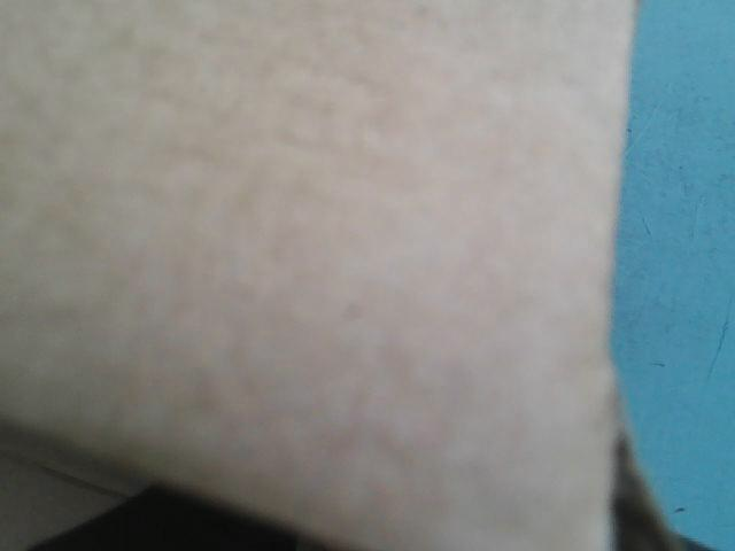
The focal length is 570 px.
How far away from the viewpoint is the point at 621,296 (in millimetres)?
252

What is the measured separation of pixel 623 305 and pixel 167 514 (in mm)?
229

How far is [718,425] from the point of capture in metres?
0.232

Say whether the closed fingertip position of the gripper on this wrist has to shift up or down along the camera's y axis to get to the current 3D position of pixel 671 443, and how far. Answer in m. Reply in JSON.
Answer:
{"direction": "down", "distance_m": 0.045}

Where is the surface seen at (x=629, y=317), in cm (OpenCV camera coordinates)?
(11.5, 3.0, 24.8)

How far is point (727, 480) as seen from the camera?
0.732ft

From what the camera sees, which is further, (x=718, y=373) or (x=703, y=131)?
(x=703, y=131)

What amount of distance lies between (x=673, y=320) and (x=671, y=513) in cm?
7.9

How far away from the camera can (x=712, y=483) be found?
0.222 meters

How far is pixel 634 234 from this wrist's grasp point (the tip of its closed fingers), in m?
0.193

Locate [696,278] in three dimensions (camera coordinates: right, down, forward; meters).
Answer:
(0.149, 0.013, 0.259)

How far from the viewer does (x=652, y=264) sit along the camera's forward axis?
10.23 inches

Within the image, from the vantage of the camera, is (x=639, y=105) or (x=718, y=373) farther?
(x=639, y=105)

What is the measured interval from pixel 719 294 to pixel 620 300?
4.6cm

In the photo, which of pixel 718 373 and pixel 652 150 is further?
pixel 652 150

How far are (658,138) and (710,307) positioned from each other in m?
0.089

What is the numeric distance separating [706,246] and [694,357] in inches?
2.20

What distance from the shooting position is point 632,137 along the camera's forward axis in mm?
288

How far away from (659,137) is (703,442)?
0.148 m

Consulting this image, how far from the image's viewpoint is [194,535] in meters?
0.061

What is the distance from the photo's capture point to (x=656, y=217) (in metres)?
0.270

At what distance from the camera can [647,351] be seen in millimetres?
243

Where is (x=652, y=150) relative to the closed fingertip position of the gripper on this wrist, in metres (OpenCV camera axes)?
(0.142, -0.081, 0.163)

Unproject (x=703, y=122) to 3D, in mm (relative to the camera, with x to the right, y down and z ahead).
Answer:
(174, -65, 295)
